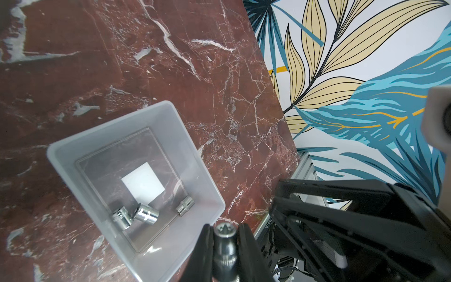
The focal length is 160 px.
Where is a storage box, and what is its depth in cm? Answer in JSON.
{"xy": [106, 127], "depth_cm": 14.0}
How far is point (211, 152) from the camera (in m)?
0.29
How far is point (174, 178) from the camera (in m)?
0.24
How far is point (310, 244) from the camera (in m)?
0.11
